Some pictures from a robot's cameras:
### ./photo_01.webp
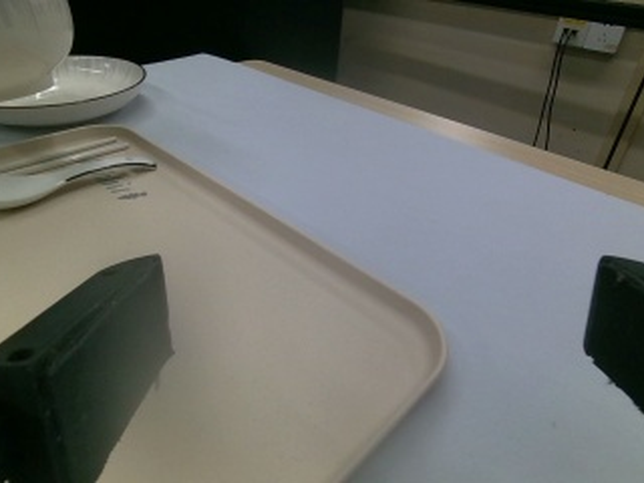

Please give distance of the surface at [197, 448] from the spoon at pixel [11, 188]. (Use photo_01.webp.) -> 24.6 cm
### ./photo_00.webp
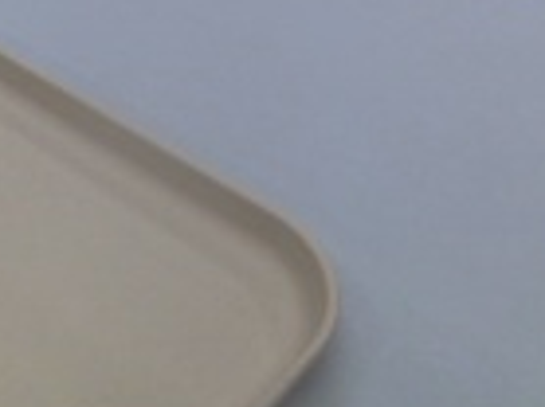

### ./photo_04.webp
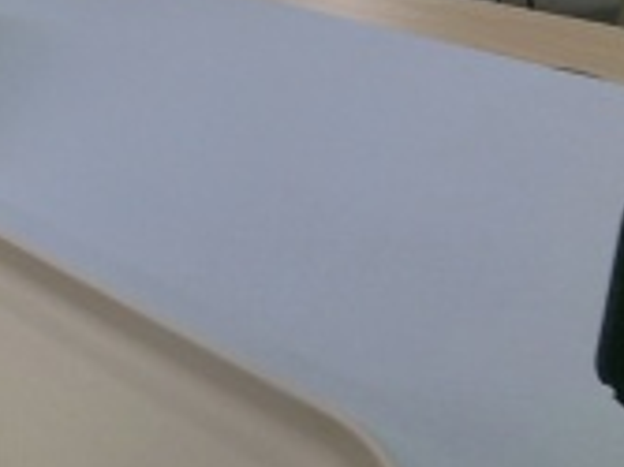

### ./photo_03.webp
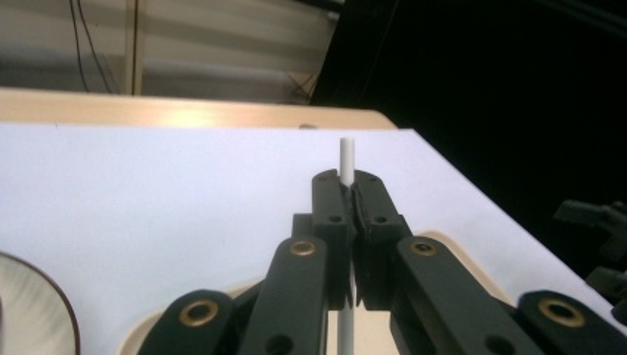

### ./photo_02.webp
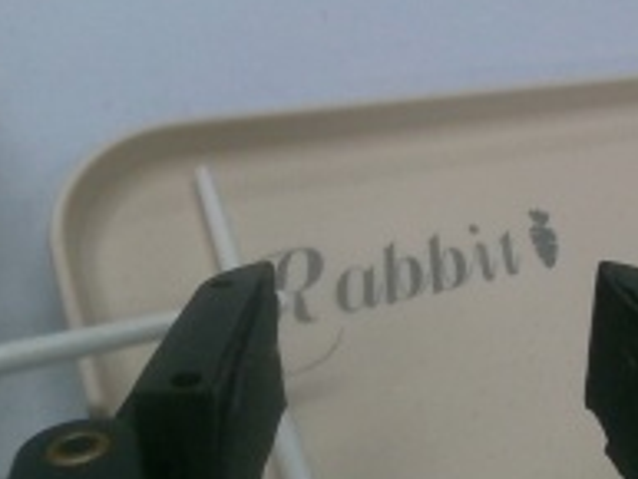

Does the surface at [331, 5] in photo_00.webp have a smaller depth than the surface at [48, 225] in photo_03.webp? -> no
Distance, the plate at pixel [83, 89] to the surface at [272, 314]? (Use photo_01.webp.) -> 43.2 cm
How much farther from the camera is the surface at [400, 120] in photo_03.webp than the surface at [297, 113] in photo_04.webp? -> 97.7 cm
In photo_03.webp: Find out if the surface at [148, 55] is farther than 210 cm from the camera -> no
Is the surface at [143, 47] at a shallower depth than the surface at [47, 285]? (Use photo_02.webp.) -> no
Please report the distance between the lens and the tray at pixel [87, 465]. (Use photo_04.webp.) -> 21.7 cm
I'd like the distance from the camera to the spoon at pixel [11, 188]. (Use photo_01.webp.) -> 31.1 cm
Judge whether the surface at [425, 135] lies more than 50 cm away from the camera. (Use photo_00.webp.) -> no
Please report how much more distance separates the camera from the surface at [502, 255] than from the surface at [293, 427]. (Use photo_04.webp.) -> 7.0 cm
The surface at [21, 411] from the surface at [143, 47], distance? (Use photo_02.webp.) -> 11.4 cm
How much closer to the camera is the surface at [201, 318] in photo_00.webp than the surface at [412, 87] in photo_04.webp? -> 15.8 cm
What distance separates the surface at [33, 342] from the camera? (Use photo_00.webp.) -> 21.1 cm
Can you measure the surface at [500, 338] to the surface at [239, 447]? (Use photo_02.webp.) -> 11.1 cm
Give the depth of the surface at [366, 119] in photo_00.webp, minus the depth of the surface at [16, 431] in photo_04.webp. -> 8.5 cm
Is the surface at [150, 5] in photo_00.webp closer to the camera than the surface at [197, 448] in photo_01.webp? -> no
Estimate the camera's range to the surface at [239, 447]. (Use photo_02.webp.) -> 7.9 cm
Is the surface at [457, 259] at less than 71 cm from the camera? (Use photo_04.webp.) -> yes
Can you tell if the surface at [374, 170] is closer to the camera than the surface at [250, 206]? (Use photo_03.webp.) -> no
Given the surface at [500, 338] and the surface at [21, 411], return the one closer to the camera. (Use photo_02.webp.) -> the surface at [21, 411]
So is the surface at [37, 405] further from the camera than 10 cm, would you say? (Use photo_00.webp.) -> yes
